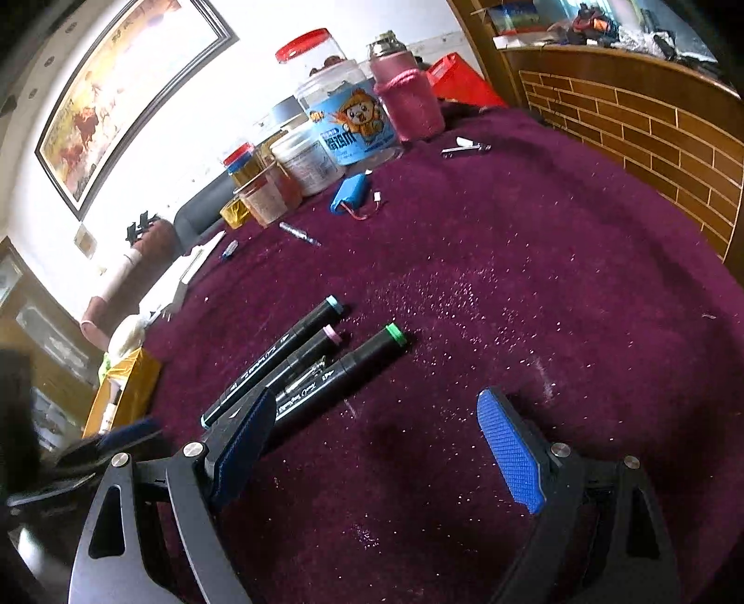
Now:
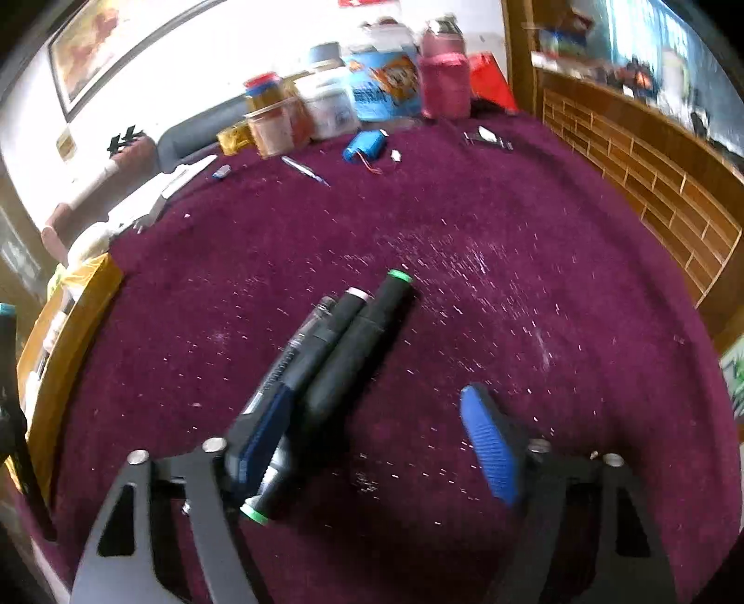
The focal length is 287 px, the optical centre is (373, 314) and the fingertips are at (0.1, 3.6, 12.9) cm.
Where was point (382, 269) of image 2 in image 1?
[374, 328]
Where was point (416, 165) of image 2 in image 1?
[398, 201]
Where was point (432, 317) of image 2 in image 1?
[423, 370]
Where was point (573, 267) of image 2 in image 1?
[570, 268]
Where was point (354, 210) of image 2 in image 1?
[345, 267]
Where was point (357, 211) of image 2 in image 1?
[348, 268]
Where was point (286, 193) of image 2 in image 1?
[286, 261]
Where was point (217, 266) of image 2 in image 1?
[236, 347]
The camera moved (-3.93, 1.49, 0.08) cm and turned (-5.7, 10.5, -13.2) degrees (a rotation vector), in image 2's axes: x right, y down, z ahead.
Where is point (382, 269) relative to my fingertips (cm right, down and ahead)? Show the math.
Same point in image 1: (374, 328)
Lens distortion: small
Corrected for the turn = (374, 328) rotated by (5.7, -10.5, 13.2) degrees = (321, 293)
Disparity in x = 321 - 382 = -61 px
Pixels from centre = 321 - 373 = -52 px
Depth = (focal length · move right - pixels from centre · move ahead) / disparity = (287 · (-3.93) - (-52) · 0.08) / (-61) = (-1127.91 - (-4.16)) / (-61) = -1123.75 / (-61) = 18.4 cm
Right of the camera = (x - centre x) · depth / focal length = (382 - 373) · 18.4 / 287 = 0.6 cm
Down from the camera = (y - centre y) · depth / focal length = (269 - 314) · 18.4 / 287 = -2.9 cm
From the fingertips = (right, down, depth) - fingertips = (0.6, -2.9, 18.4) - (0.1, 3.6, 12.9) = (0.5, -6.5, 5.5) cm
Between the fingers? no
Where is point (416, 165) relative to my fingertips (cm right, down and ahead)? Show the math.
Same point in image 1: (398, 201)
Lens distortion: noticeable, but triangulation still works here
Corrected for the turn = (398, 201) rotated by (5.7, -10.5, 13.2) degrees = (375, 171)
Disparity in x = 375 - 416 = -41 px
Pixels from centre = 375 - 373 = 2 px
Depth = (focal length · move right - pixels from centre · move ahead) / disparity = (287 · (-3.93) - 2 · 0.08) / (-41) = (-1127.91 - 0.16) / (-41) = -1128.07 / (-41) = 27.5 cm
Right of the camera ≈ 4.6 cm
Down from the camera ≈ -15.9 cm
From the fingertips = (right, down, depth) - fingertips = (4.6, -15.9, 27.5) - (0.1, 3.6, 12.9) = (4.5, -19.5, 14.6) cm
Between the fingers? no
